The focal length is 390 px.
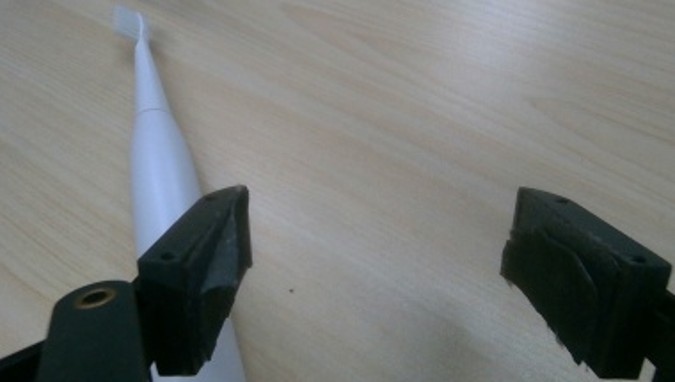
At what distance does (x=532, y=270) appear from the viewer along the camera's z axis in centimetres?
8.6

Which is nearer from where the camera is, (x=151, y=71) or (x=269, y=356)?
(x=269, y=356)

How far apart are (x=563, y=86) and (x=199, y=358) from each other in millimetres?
208

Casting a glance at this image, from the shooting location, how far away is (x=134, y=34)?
211 millimetres

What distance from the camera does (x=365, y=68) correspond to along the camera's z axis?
203 millimetres

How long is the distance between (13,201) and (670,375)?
8.60 inches

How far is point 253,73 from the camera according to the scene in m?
0.202

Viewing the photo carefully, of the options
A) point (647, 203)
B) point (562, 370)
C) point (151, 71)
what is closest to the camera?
point (562, 370)

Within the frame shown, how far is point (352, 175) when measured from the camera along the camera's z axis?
0.557 feet

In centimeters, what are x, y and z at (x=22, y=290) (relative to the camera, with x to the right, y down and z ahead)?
(-11.8, 3.7, 14.6)

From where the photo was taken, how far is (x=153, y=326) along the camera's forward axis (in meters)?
0.067

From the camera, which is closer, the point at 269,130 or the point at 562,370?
the point at 562,370

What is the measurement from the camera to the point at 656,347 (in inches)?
2.53

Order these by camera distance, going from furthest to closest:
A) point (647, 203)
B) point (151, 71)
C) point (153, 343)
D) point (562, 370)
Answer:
point (151, 71) → point (647, 203) → point (562, 370) → point (153, 343)

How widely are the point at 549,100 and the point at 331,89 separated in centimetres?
11.0

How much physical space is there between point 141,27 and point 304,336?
18.1 centimetres

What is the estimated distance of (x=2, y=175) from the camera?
0.172 metres

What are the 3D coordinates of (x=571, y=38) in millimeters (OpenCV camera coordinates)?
(133, -87, 214)

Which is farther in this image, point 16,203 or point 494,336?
point 16,203

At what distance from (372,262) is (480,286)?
4.1cm

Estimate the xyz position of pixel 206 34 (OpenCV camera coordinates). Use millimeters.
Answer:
(-74, -89, 217)

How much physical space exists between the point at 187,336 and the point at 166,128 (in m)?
0.122

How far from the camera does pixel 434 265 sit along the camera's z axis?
0.149 metres
